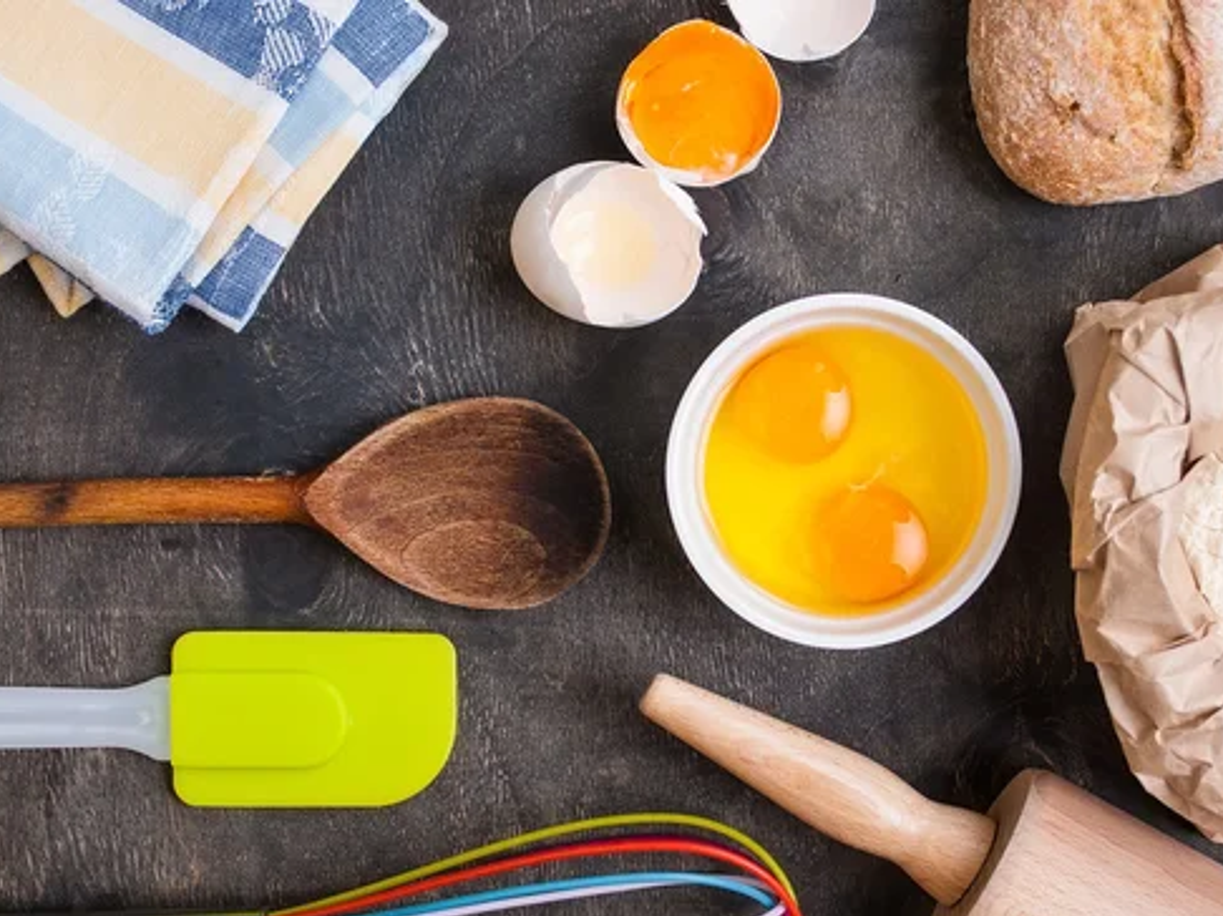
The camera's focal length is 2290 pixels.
(1) Is the broken eggshell piece near [610, 245] more distant from the camera than 30 centimeters? True or false?
Solution: true
(2) What's the length of the vector from the white ceramic ramekin near [695, 479] to the broken eggshell piece near [610, 245]? (in cm) A rough figure will do.
Solution: 6
(3) How much distance separates the camera from the white ceramic ramekin near [695, 479]? (in cm) A rough figure will do.
Solution: 54
(4) From where this photo was taken, how far away is the spoon bowl near [471, 502]? (in cm) A rough figure will do.
Solution: 56
(5) camera to pixel [962, 876] distance pls
(in cm) A rough figure will do.
Solution: 53
